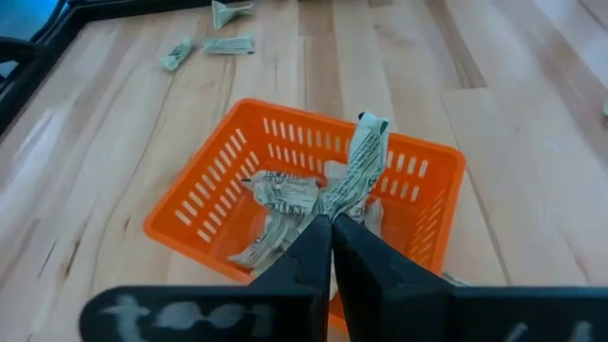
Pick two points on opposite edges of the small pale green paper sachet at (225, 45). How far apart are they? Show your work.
Real size ≈ 5.7 cm
Endpoints: (203, 47), (252, 44)
Size in pixels = √((252 - 203)² + (47 - 44)²) = 49 px
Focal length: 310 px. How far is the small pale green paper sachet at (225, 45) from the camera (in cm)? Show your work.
Depth = focal length · real size / size in pixels = 310 · 5.7 / 49 = 36.1 cm
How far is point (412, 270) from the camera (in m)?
0.066
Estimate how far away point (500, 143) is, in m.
0.240
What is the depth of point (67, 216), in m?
0.252
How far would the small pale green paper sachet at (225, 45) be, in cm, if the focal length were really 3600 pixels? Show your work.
Depth = focal length · real size / size in pixels = 3600 · 5.7 / 49 = 418.8 cm
